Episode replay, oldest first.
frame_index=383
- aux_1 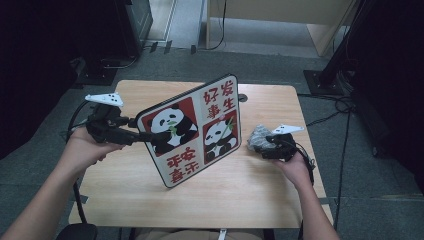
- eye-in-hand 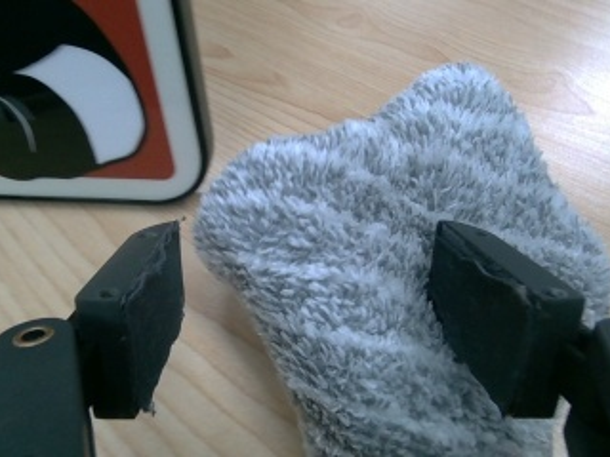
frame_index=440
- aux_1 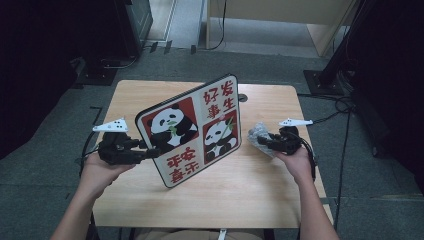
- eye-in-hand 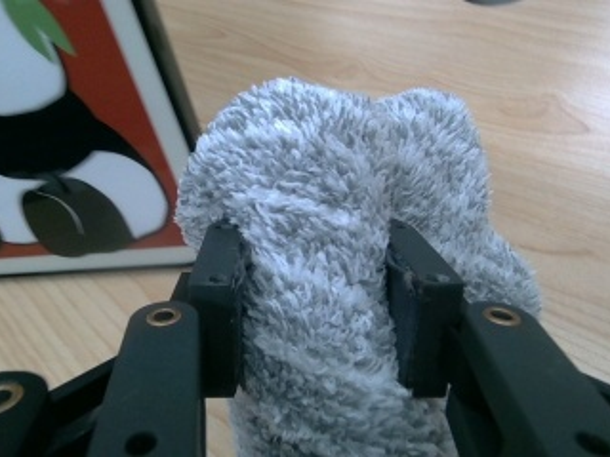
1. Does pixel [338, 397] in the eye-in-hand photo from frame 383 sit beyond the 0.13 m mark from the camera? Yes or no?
no
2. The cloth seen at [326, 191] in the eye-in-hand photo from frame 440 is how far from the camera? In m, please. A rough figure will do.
0.09
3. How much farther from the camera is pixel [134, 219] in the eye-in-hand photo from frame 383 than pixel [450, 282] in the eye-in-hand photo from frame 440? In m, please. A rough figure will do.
0.10
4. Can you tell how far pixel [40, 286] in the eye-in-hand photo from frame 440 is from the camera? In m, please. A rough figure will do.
0.21
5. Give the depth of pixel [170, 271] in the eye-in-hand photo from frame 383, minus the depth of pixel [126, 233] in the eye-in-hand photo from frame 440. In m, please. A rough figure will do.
-0.10
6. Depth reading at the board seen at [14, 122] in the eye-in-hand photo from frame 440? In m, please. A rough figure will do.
0.15
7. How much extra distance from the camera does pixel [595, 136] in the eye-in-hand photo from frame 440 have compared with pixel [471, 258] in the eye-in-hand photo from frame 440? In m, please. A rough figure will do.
0.10
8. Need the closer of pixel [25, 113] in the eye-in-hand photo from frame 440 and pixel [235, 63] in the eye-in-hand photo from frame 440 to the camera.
pixel [25, 113] in the eye-in-hand photo from frame 440
